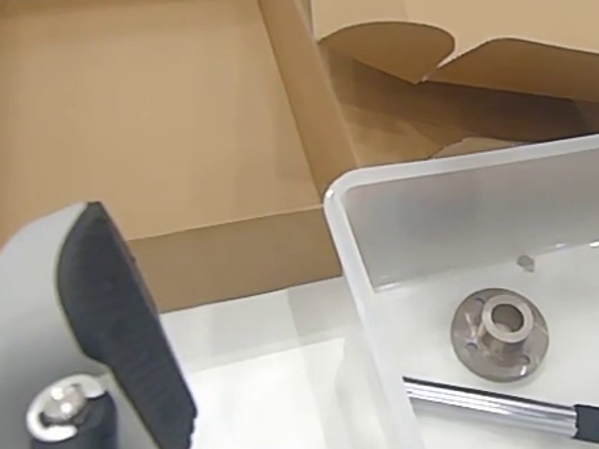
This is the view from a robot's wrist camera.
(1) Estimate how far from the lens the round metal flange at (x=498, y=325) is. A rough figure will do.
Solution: About 0.37 m
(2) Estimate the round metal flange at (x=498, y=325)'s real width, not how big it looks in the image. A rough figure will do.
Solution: About 0.06 m
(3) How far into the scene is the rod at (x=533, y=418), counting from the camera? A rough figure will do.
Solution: About 0.34 m
